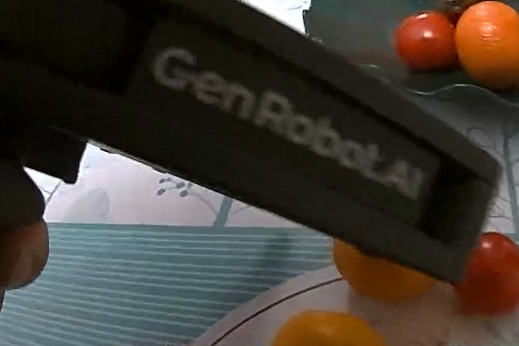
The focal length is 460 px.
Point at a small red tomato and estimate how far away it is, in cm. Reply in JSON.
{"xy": [493, 284], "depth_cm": 13.8}
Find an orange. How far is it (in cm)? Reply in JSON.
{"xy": [493, 43], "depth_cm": 19.5}
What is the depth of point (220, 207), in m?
0.21
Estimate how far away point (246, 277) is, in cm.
18.3
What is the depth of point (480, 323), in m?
0.15
